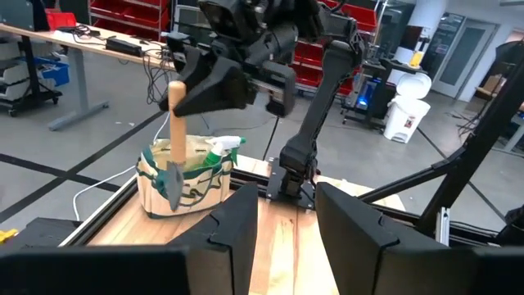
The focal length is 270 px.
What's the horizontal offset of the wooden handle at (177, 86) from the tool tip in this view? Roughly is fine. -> Left: 10 cm.
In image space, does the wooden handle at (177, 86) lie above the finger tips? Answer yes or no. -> Yes.
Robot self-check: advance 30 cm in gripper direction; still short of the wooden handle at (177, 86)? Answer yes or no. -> No.
